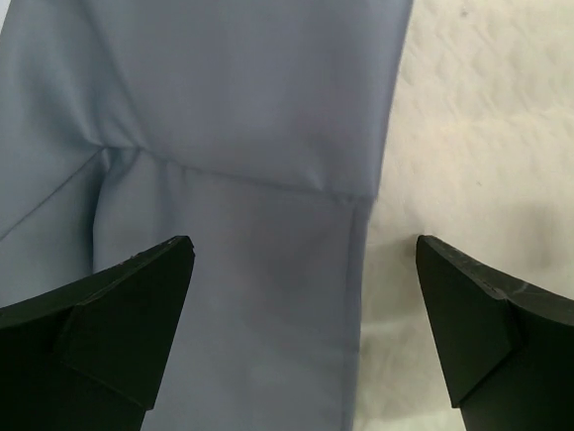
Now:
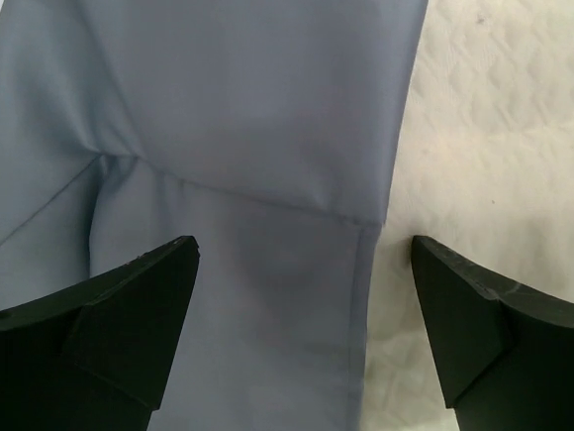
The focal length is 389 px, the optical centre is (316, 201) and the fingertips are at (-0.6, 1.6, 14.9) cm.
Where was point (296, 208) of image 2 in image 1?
[292, 190]
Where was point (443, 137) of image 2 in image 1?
[431, 122]
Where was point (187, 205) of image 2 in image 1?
[189, 191]
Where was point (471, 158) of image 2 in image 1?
[457, 142]
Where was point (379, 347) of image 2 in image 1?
[376, 327]
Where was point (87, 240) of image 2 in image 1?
[91, 232]
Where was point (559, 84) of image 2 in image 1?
[539, 73]
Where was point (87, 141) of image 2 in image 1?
[90, 135]
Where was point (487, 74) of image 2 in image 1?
[471, 64]
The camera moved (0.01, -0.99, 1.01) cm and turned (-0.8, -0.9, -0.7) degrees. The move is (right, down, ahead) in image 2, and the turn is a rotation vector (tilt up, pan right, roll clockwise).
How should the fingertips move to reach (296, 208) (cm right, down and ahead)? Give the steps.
Same point in image 1: (292, 190)
Lens distortion: small
Corrected for the turn = (292, 190) rotated by (0.8, 0.9, 0.7) degrees = (298, 184)
Disparity in y = 184 - 208 = -24 px
Pixels from centre = 184 - 201 = -17 px
Depth = (focal length * move down - pixels from centre * move ahead) / disparity = (389 * (-0.99) - (-17) * 1.01) / (-24) = (-385.11 - (-17.17)) / (-24) = -367.94 / (-24) = 15.3 cm
Right of the camera = (x - centre x) * depth / focal length = (296 - 316) * 15.3 / 389 = -0.8 cm
Down from the camera = (y - centre y) * depth / focal length = (208 - 201) * 15.3 / 389 = 0.3 cm
From the fingertips = (right, down, depth) - fingertips = (-0.8, 0.3, 15.3) - (-0.6, 1.6, 14.9) = (-0.2, -1.3, 0.4) cm
Would closing now pinch that exact spot? maybe
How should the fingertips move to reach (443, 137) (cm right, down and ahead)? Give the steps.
Same point in image 1: (431, 122)
Lens distortion: small
Corrected for the turn = (431, 122) rotated by (0.8, 0.9, 0.7) degrees = (439, 117)
Disparity in y = 117 - 137 = -20 px
Pixels from centre = 117 - 201 = -84 px
Depth = (focal length * move down - pixels from centre * move ahead) / disparity = (389 * (-0.99) - (-84) * 1.01) / (-20) = (-385.11 - (-84.84)) / (-20) = -300.27 / (-20) = 15.0 cm
Right of the camera = (x - centre x) * depth / focal length = (443 - 316) * 15.0 / 389 = 4.9 cm
Down from the camera = (y - centre y) * depth / focal length = (137 - 201) * 15.0 / 389 = -2.5 cm
From the fingertips = (right, down, depth) - fingertips = (4.9, -2.5, 15.0) - (-0.6, 1.6, 14.9) = (5.5, -4.1, 0.1) cm
Would closing now pinch that exact spot? no
